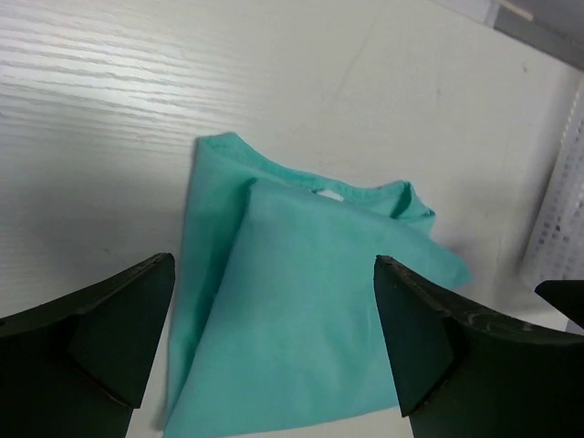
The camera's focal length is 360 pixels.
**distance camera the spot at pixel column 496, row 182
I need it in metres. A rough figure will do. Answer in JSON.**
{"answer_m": 0.40}

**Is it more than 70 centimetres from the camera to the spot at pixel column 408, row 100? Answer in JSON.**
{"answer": false}

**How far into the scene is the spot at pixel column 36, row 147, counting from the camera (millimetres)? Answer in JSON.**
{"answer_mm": 183}

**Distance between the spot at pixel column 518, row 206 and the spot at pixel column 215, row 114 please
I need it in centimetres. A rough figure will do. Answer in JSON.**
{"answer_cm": 39}

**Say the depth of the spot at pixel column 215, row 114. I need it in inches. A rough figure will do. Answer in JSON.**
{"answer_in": 9}

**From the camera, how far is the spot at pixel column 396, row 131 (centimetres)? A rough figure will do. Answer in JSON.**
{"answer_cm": 30}

